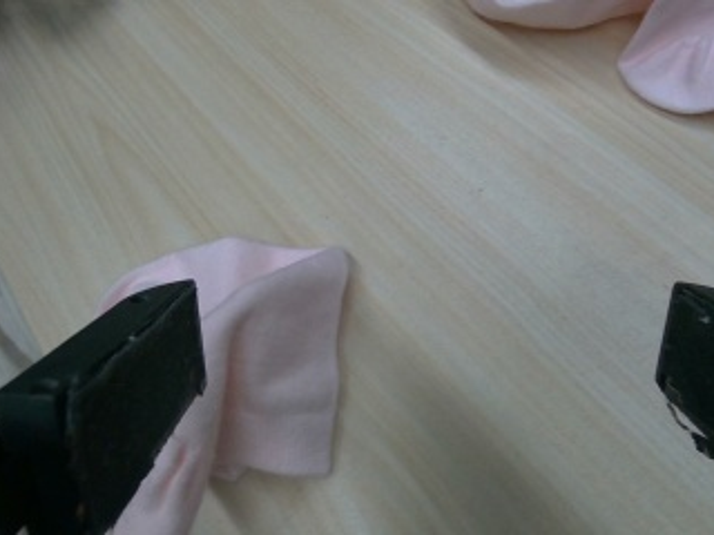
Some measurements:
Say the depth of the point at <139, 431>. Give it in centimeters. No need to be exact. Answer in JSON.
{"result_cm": 7}
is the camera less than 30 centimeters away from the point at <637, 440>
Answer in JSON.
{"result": true}
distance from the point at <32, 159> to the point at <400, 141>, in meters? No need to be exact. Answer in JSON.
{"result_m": 0.17}
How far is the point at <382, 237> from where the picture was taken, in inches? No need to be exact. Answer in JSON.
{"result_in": 7}
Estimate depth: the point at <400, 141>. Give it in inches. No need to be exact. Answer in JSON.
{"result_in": 8}
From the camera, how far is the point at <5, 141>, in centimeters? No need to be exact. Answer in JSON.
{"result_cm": 24}
